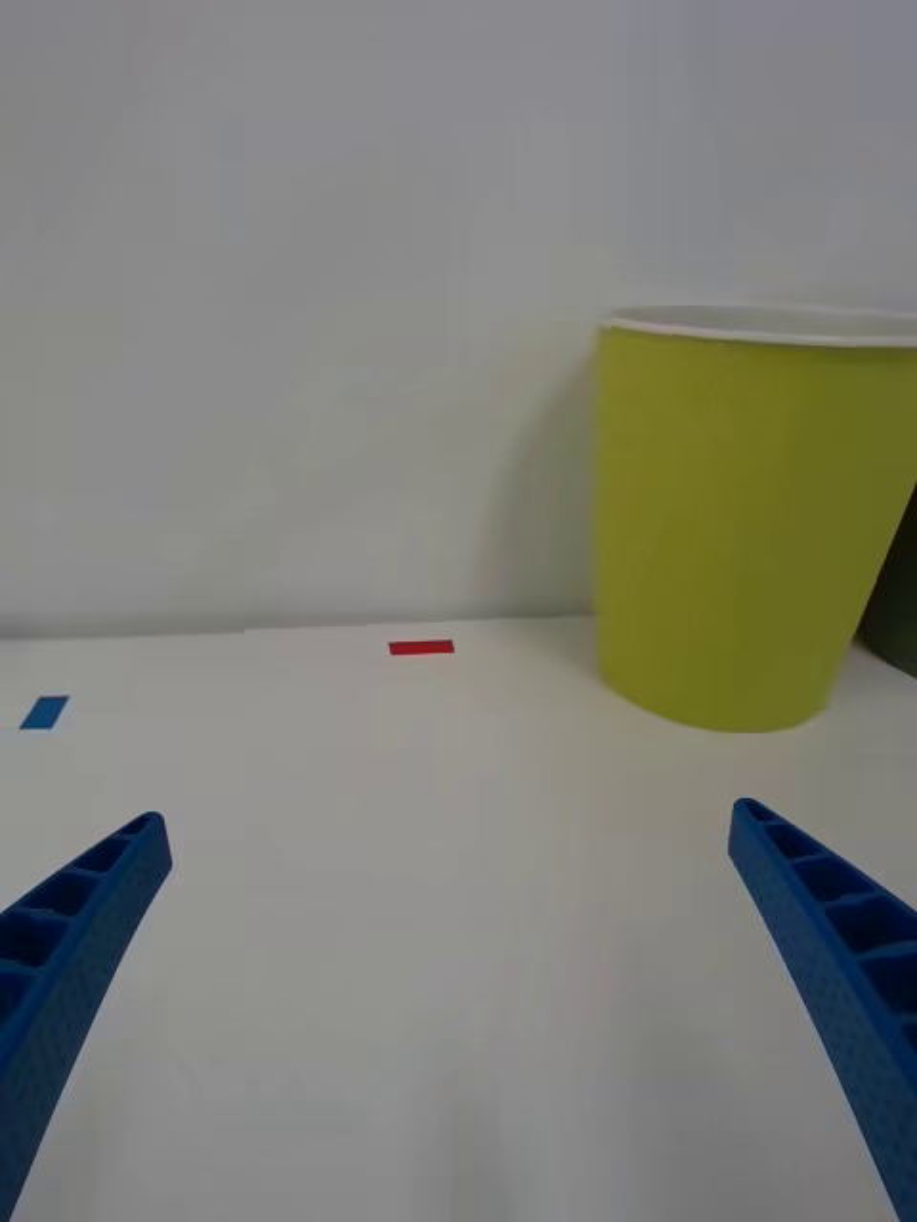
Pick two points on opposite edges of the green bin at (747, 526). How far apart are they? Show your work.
Actual size ≈ 28.0 cm
Edge pixels: (755, 312), (755, 730)
Size in the image = 730 - 312 = 418 px
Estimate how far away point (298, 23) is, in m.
0.422
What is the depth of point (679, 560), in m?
0.417
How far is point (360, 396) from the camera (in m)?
0.511
